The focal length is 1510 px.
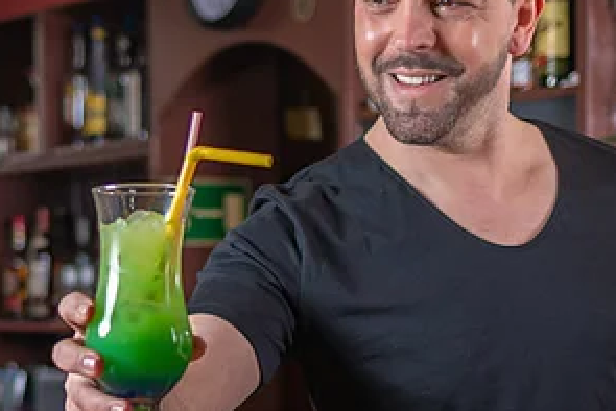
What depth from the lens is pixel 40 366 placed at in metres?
5.78

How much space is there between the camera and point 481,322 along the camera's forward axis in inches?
70.1

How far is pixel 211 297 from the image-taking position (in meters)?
1.81

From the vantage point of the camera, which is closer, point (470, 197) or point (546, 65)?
point (470, 197)

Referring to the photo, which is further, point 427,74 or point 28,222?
point 28,222

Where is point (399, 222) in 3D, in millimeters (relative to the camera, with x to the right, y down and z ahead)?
(112, 20, 1847)

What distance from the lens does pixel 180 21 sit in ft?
15.3

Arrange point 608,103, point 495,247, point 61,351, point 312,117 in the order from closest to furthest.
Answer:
1. point 61,351
2. point 495,247
3. point 608,103
4. point 312,117

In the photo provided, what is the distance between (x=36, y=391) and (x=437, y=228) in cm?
366

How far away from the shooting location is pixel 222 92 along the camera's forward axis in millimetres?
4851

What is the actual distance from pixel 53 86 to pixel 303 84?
92 centimetres

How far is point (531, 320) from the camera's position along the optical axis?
1.78 m

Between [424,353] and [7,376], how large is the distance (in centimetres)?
385

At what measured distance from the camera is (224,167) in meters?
4.88

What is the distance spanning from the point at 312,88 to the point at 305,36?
2.82 ft

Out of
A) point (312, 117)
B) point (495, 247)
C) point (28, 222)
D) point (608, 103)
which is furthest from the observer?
point (28, 222)

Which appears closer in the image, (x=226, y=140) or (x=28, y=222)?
(x=226, y=140)

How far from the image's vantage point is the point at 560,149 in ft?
6.48

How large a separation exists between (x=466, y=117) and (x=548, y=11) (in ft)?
5.82

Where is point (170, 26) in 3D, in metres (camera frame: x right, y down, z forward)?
(-0.43, -0.56, 4.69)

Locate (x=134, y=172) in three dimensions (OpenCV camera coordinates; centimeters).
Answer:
(-63, -12, 548)

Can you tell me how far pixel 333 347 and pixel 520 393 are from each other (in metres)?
0.24

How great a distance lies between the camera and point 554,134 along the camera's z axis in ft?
6.62
